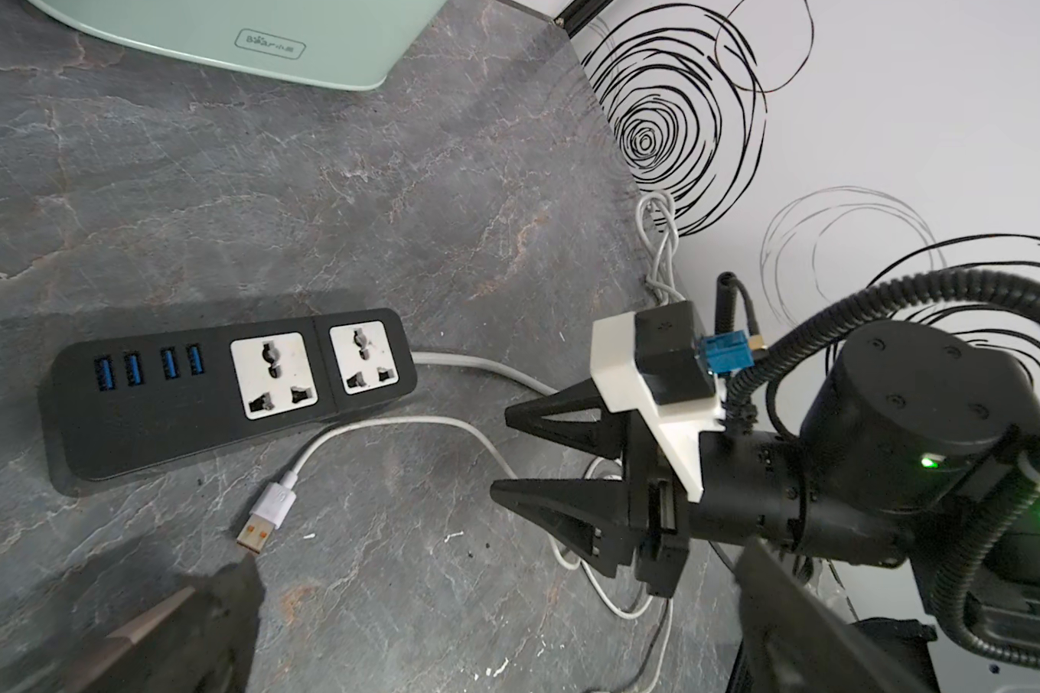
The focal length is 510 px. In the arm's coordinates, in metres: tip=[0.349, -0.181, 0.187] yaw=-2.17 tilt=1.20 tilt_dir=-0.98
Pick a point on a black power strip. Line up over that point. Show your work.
Black power strip: pixel (233, 390)
Going straight down, the gripper lands at: (180, 621)
Error right in the picture: about -0.013 m (as if seen from straight overhead; perspective puts the point's pixel right of the landing spot)
Error up in the picture: about 0.079 m
Picture right, in the arm's axes = (cos(yaw), sin(yaw)) = (cos(-2.17), sin(-2.17)) = (-0.564, -0.826)
Picture up, in the arm's axes = (-sin(yaw), cos(yaw)) = (0.826, -0.564)
Move = error right * picture right + error up * picture up = -0.013 * (-0.564, -0.826) + 0.079 * (0.826, -0.564) = (0.073, -0.034) m
Target = tip + move = (0.349, -0.181) + (0.073, -0.034) = (0.422, -0.215) m
Distance to move = sqrt(0.073^2 + (-0.034)^2) = 0.081 m
Lined up before the move (within 0.02 m)? 0.081 >= 0.02, so no
